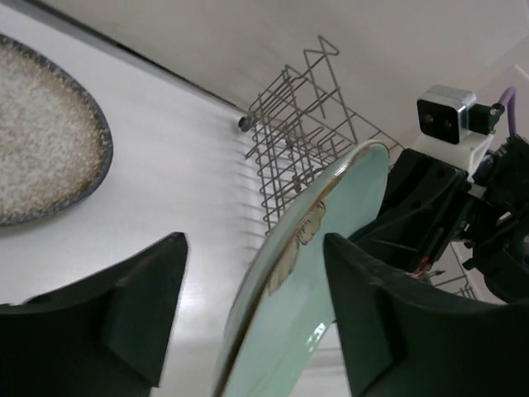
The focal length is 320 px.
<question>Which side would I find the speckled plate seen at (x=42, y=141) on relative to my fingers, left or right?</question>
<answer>Left for the speckled plate seen at (x=42, y=141).</answer>
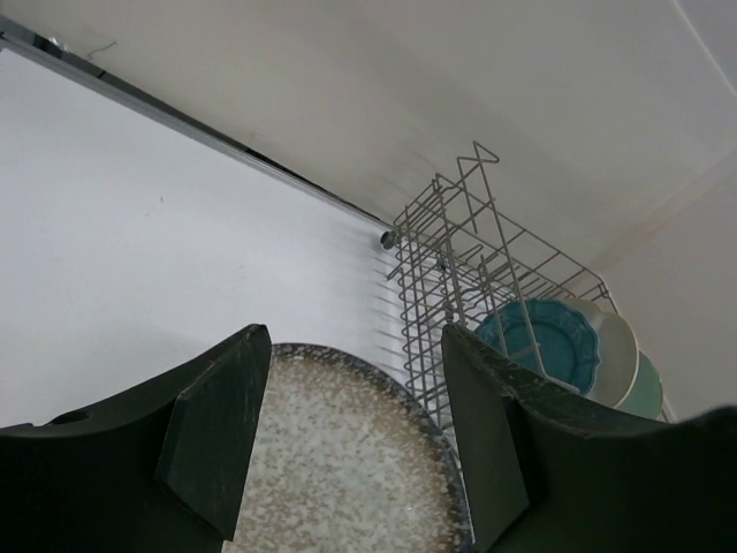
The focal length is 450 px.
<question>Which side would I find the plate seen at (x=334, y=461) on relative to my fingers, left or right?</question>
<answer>Left for the plate seen at (x=334, y=461).</answer>
